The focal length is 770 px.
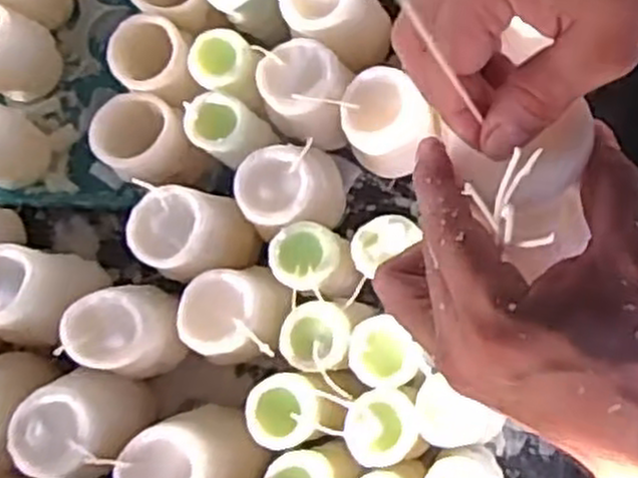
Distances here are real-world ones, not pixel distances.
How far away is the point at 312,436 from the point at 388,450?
58 mm

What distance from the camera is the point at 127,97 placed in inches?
27.01

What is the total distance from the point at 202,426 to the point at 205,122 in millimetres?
233

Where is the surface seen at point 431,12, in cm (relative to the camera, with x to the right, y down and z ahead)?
(4.1, -8.3, 27.2)

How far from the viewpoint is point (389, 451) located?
0.56 meters

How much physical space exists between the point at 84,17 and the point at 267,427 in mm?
454

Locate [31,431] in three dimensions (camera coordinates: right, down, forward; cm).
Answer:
(-19.5, 13.2, 63.2)

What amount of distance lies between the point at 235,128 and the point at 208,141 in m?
0.02

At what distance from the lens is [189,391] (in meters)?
0.73

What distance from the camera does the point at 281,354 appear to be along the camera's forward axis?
60.3 cm

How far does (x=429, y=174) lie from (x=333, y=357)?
32.0cm

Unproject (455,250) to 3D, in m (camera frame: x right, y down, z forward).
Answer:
(0.049, 0.004, 0.271)

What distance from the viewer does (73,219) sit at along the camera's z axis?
77.6 cm

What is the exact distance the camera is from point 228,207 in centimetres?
66.0

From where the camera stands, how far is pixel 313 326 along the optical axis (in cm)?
59.5

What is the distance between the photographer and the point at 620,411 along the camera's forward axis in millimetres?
263

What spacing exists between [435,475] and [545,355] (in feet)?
1.05

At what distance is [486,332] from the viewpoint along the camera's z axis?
261 mm
